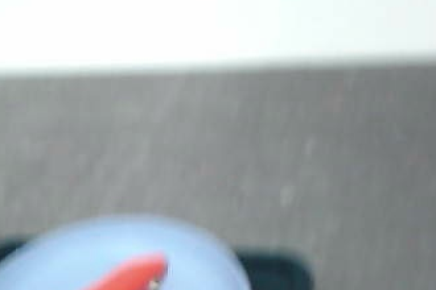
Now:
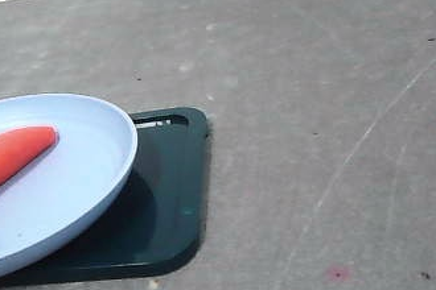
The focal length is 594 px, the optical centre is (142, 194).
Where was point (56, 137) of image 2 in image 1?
[166, 270]
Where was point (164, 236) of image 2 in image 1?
out of view
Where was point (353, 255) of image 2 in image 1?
out of view
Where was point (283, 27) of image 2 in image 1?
[383, 161]
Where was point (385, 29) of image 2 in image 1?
out of view
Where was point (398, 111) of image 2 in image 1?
out of view
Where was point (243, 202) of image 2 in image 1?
out of view
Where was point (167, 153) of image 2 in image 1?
out of view
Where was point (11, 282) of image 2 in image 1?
out of view
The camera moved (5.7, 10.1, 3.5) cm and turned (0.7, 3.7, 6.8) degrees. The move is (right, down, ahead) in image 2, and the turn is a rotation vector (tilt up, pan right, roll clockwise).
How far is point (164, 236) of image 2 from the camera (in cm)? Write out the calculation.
Same point in image 1: out of view, so can't triangulate
Depth by eye ≈ 31.7 cm
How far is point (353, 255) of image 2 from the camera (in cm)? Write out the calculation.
Same point in image 1: out of view, so can't triangulate
Depth by eye ≈ 28.7 cm
